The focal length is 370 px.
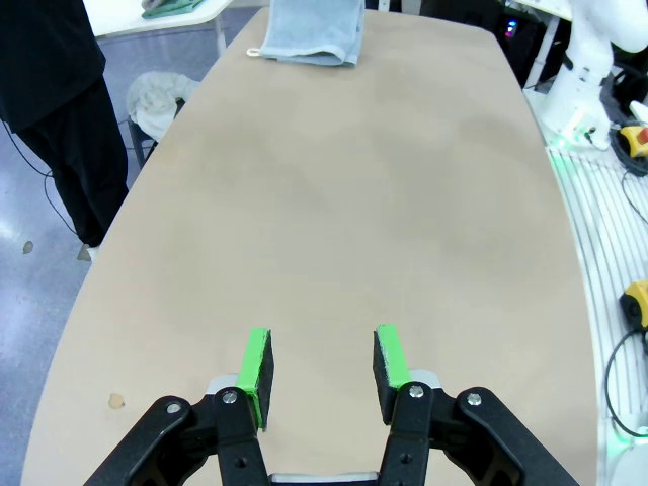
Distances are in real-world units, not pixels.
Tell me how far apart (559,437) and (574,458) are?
0.105ft

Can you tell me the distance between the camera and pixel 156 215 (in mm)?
426

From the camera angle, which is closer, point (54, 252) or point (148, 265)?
point (148, 265)

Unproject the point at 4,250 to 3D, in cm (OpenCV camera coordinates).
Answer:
(-173.2, 0.5, 145.5)

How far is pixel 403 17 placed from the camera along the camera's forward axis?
76.2 cm

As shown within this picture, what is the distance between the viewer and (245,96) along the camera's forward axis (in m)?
0.560

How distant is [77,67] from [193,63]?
6.584 feet

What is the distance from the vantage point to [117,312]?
35.5cm

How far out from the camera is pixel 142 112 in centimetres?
126.0

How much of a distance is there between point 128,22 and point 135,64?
1.976 m

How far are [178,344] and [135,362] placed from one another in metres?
0.052

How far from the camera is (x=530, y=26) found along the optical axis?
6.110ft

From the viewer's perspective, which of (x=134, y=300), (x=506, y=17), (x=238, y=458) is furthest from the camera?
(x=506, y=17)

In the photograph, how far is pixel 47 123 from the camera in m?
0.639

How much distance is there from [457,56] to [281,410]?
2.374 ft

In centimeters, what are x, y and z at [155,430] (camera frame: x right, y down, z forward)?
(-4.4, 4.8, 8.2)

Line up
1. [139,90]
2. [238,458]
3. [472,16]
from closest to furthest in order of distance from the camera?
1. [238,458]
2. [139,90]
3. [472,16]

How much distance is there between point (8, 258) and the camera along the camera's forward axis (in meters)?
1.427

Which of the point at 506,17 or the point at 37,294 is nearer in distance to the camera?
the point at 37,294

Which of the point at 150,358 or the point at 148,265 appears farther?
the point at 148,265

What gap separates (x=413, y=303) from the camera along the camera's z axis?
1.194 feet

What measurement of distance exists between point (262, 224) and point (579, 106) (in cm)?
75.5

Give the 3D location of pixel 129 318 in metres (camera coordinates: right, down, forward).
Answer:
(-0.207, 0.074, 0.351)
